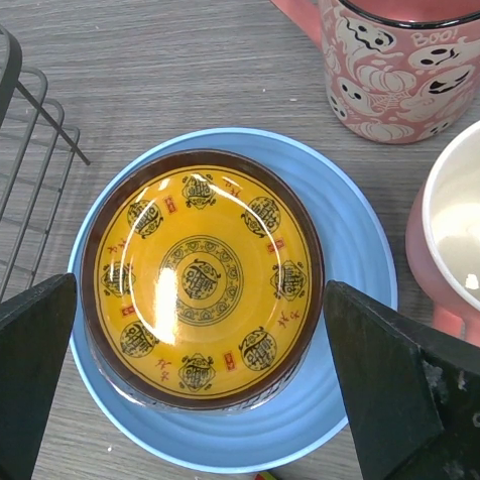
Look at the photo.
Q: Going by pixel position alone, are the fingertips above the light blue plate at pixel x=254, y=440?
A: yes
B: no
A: A
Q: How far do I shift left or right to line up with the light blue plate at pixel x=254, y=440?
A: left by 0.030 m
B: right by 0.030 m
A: B
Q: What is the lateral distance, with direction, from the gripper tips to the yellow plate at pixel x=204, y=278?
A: right by 0.002 m
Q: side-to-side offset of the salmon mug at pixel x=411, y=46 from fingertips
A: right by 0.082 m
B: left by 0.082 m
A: A
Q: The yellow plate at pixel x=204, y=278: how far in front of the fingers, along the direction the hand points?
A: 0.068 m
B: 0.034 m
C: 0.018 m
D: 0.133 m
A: A
